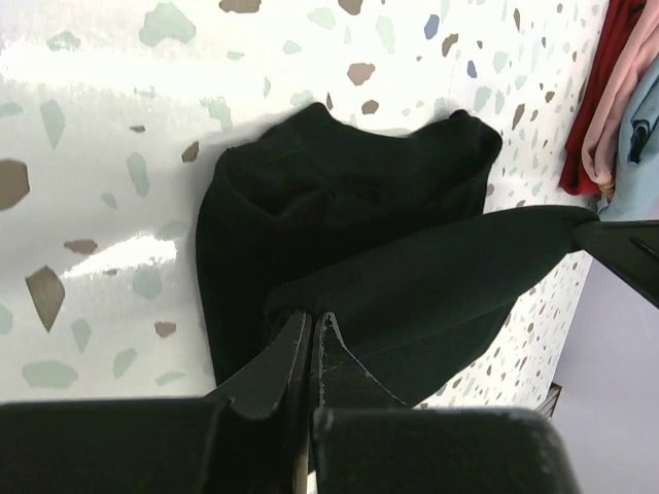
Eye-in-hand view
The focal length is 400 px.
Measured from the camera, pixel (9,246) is 141 mm away.
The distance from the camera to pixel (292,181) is 202 mm.
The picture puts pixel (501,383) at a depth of 562 mm.
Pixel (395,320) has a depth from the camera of 175 mm.
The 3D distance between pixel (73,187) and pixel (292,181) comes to 94 mm.
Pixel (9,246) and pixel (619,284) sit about 813 mm from each other.
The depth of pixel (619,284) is 683 mm.
